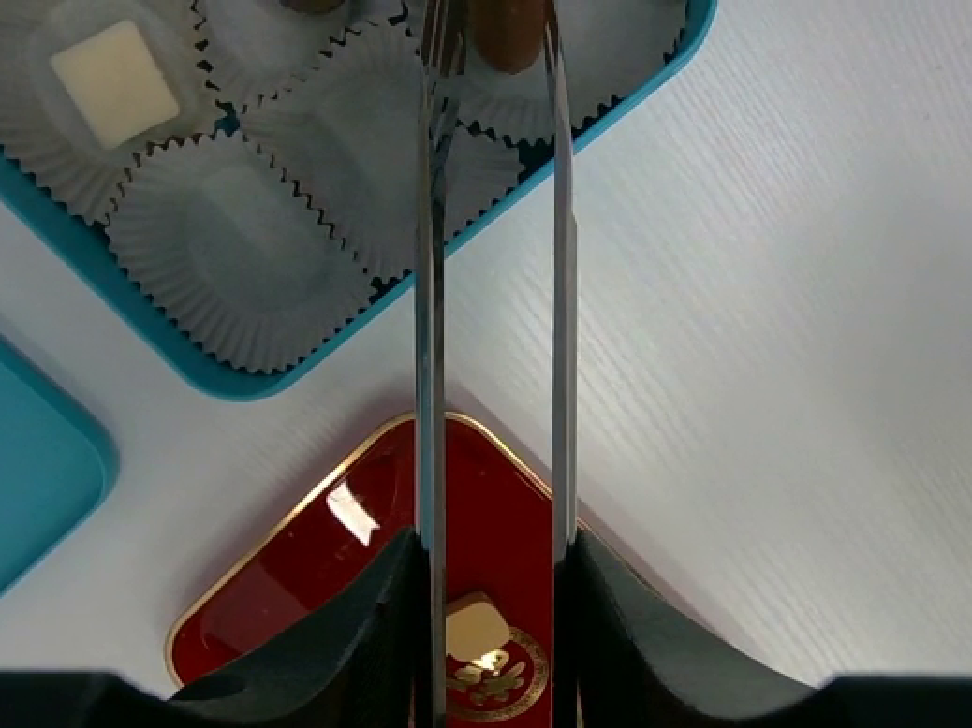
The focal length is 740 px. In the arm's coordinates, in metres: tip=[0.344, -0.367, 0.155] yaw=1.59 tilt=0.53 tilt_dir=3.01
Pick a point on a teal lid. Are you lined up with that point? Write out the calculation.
Teal lid: at (12, 463)
Going straight down, the gripper lands at: (465, 374)
Gap right in the picture ~ -0.171 m
Gap up in the picture ~ -0.031 m
Picture right, in the arm's axes = (cos(yaw), sin(yaw)) = (cos(1.59), sin(1.59)) = (-0.019, 1.000)
Picture up, in the arm's axes = (-sin(yaw), cos(yaw)) = (-1.000, -0.019)
Move = gap right * picture right + gap up * picture up = -0.171 * (-0.019, 1.000) + (-0.031) * (-1.000, -0.019) = (0.034, -0.170) m
New position = tip + move = (0.344, -0.367) + (0.034, -0.170) = (0.378, -0.537) m
Distance to move = sqrt(0.034**2 + (-0.170)**2) = 0.173 m
Lined up (within 0.02 m)? 0.173 >= 0.02, so no
